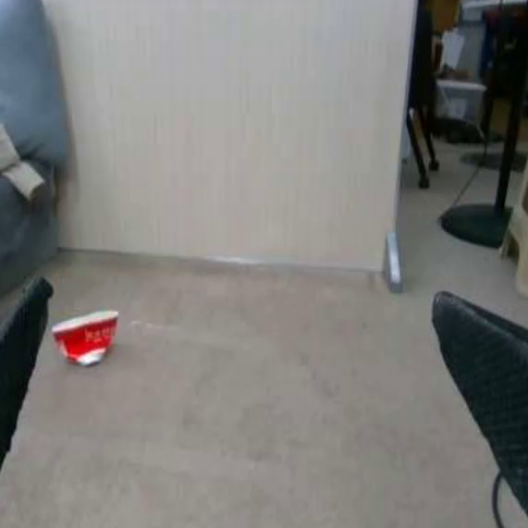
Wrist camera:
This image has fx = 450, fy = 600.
the cup major axis length:
13 centimetres
range to the cup:
108 centimetres
